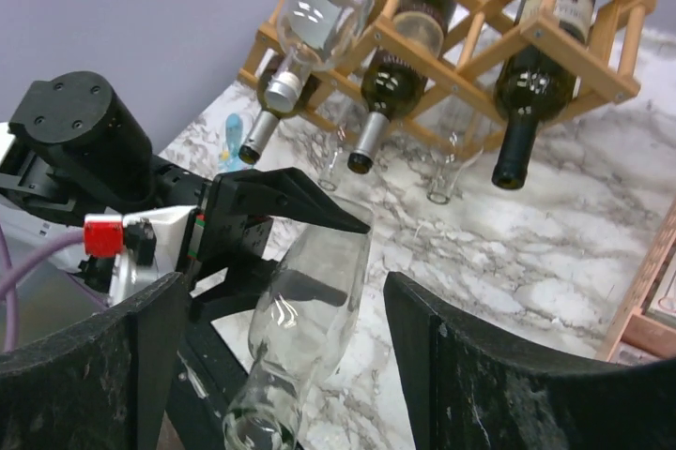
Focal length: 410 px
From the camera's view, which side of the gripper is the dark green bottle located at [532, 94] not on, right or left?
Left
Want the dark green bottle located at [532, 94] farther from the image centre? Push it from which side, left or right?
Left
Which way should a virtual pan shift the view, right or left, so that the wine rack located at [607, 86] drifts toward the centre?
Right
